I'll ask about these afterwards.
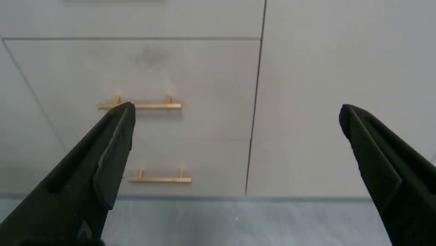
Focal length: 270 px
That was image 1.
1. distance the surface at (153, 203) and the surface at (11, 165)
0.382m
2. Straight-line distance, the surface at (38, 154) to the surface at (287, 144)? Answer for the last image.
0.583m
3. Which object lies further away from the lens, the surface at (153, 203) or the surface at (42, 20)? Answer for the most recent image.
the surface at (153, 203)
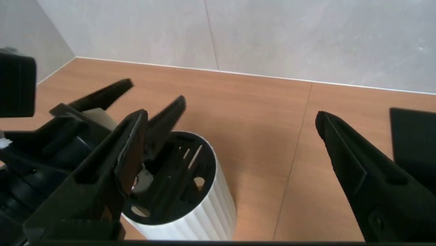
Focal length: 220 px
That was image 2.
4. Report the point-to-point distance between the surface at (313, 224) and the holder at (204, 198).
0.267m
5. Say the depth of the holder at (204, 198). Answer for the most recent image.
0.285m
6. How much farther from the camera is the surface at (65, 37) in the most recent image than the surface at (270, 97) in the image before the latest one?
0.514m
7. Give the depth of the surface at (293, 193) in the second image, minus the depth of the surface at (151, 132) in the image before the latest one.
-0.103m
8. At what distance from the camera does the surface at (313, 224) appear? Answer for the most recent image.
0.426m
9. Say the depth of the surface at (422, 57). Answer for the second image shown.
0.515m
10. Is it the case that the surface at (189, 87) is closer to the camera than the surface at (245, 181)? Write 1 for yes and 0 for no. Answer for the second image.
0
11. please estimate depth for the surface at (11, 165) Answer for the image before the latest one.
0.688m
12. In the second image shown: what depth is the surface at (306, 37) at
0.582m
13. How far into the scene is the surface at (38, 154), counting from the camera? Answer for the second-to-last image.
0.644m
